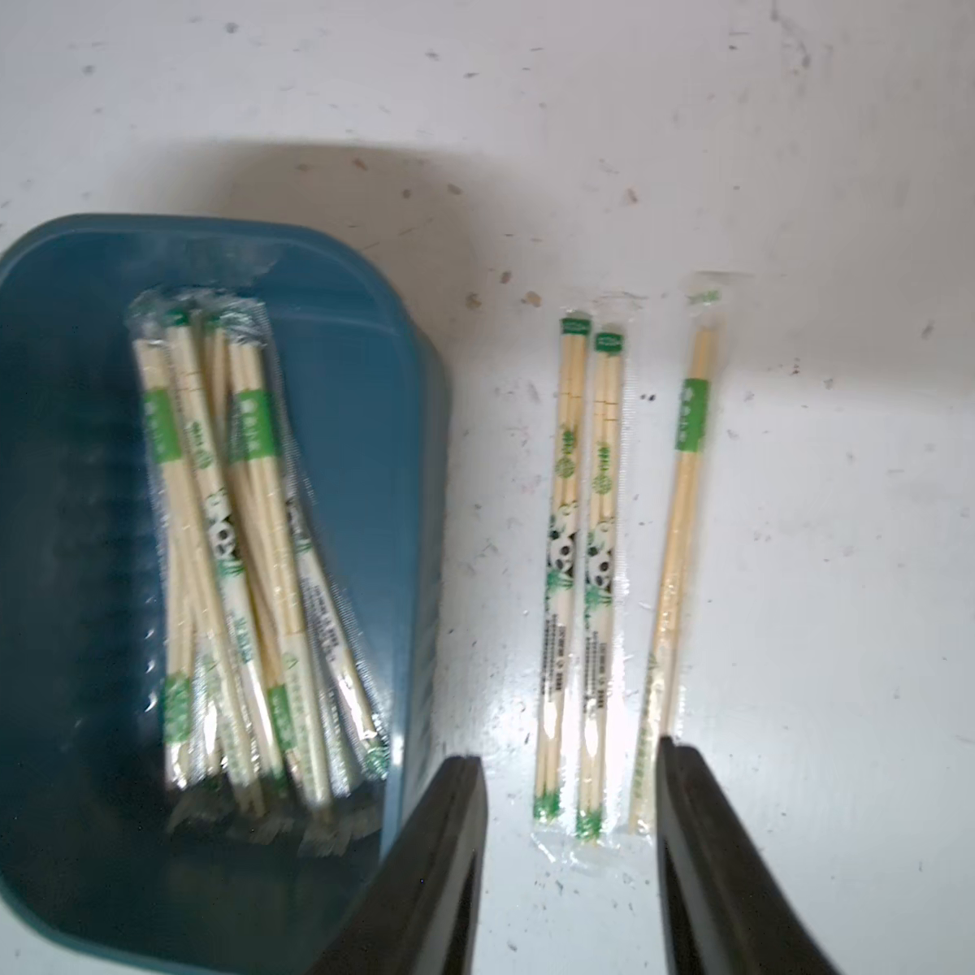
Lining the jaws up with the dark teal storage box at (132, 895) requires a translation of 18.1 cm to the left and 16.3 cm down.
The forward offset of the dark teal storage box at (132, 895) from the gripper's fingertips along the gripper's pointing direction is 6.9 cm.
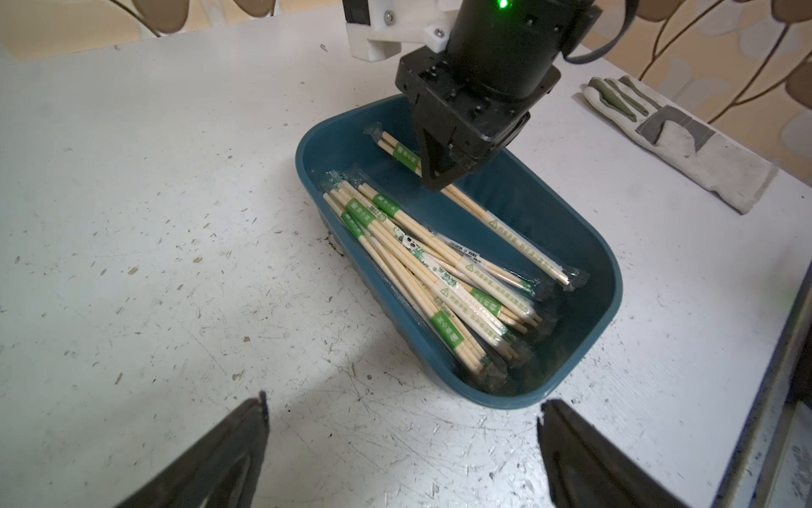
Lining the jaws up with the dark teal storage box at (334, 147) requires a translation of 6.8 cm to the left and 4.9 cm up.
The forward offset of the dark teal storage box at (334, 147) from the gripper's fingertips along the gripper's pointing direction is 22.3 cm.
